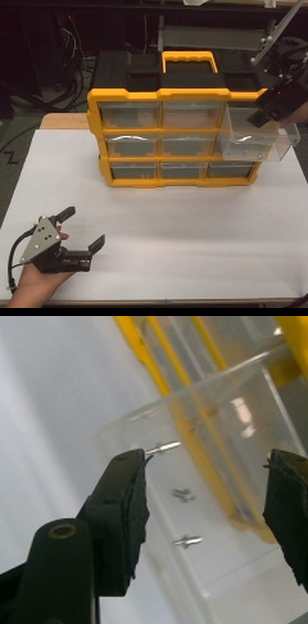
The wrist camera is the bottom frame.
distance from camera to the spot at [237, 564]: 0.44 m
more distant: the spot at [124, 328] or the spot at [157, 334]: the spot at [124, 328]
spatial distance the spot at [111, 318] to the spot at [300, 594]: 0.45 m
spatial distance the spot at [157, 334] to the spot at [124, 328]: 0.11 m
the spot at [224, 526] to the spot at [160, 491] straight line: 0.10 m
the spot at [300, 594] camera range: 0.44 m
